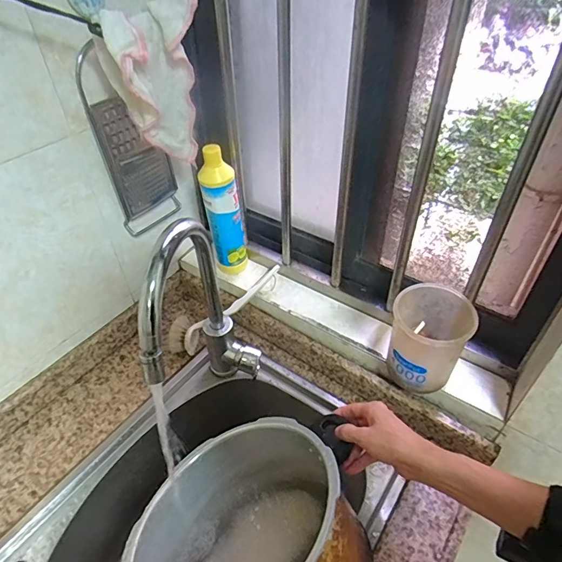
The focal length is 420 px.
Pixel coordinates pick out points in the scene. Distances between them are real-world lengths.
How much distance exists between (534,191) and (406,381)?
95.9cm

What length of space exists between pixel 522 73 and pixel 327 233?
1.225ft

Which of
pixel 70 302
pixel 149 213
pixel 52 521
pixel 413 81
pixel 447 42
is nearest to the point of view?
pixel 447 42

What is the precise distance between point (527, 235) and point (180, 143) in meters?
0.49

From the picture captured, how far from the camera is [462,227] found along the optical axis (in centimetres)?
57.3

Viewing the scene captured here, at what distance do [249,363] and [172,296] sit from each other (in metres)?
0.24

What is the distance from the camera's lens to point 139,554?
46.8 centimetres

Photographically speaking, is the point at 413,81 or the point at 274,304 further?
the point at 274,304

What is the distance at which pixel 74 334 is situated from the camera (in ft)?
2.24

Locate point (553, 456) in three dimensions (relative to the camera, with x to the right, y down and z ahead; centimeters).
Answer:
(36.1, 23.2, 55.1)

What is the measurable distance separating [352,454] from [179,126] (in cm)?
49.0

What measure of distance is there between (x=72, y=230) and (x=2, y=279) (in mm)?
112

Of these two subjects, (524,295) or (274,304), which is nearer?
(524,295)

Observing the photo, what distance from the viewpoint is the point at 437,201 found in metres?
0.58

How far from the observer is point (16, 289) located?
1.879ft

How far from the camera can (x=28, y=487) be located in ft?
1.90

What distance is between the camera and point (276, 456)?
0.57m

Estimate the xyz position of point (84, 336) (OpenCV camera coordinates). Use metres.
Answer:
(-0.329, 0.093, 0.694)

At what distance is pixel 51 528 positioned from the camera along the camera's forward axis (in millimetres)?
553

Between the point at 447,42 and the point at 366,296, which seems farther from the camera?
the point at 366,296

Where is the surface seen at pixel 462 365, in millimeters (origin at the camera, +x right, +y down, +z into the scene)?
(279, 130, 638)

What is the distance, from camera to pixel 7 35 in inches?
17.91

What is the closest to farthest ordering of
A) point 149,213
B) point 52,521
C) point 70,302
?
point 52,521
point 70,302
point 149,213
